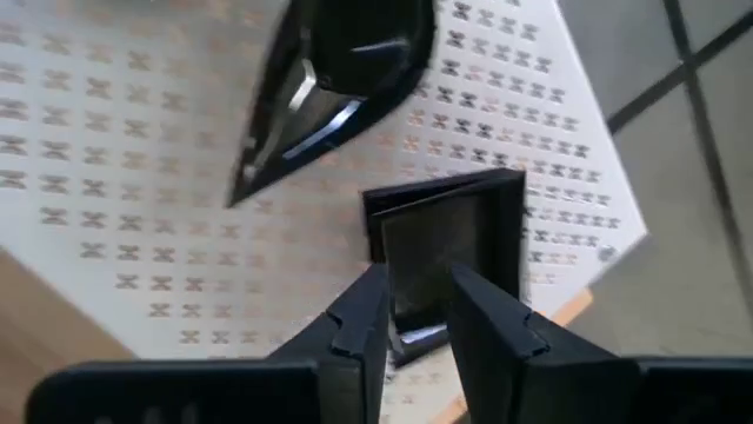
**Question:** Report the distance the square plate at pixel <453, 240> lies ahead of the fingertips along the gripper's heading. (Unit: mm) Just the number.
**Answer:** 69

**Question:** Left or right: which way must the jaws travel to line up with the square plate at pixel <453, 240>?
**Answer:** right

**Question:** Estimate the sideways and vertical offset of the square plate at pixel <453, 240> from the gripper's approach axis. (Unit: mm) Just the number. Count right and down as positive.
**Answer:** [23, 20]

